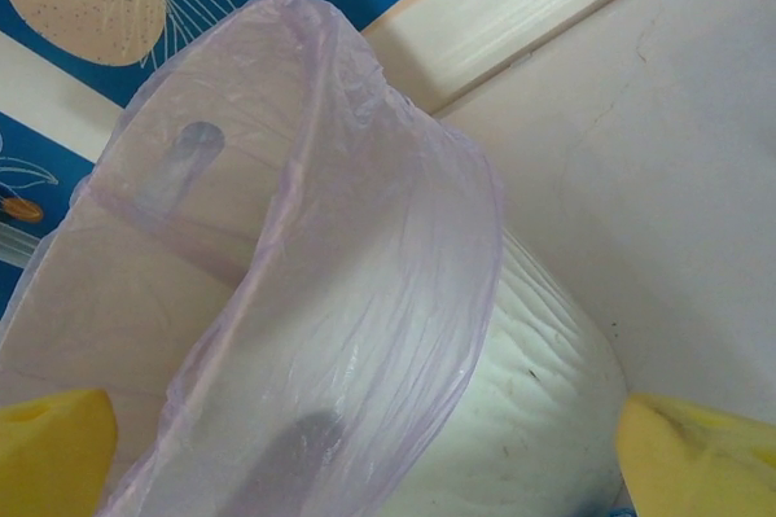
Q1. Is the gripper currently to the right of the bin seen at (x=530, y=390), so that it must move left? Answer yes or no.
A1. no

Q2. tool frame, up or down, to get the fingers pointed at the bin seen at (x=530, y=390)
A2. down

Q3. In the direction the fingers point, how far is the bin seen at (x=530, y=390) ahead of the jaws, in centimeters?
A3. 9.6 cm

